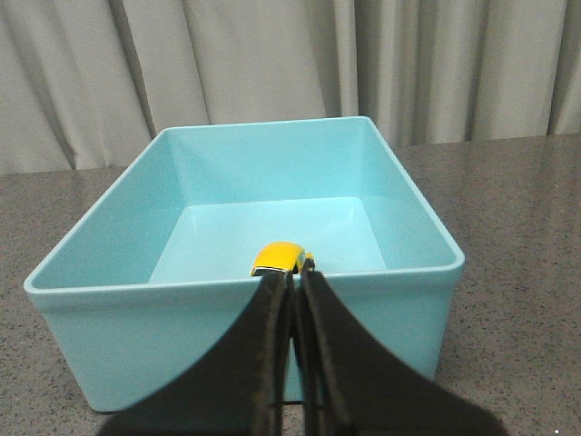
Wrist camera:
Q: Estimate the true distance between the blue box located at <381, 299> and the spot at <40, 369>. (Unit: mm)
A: About 256 millimeters.
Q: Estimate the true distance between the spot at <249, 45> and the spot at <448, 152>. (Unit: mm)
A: About 341 millimeters.
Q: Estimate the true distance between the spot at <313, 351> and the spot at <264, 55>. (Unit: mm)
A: About 613 millimeters.
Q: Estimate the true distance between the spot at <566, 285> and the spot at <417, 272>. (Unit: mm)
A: About 218 millimeters.
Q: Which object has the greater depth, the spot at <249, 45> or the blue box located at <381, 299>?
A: That would be the spot at <249, 45>.
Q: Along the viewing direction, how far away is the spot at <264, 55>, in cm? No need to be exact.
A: Maybe 65 centimeters.
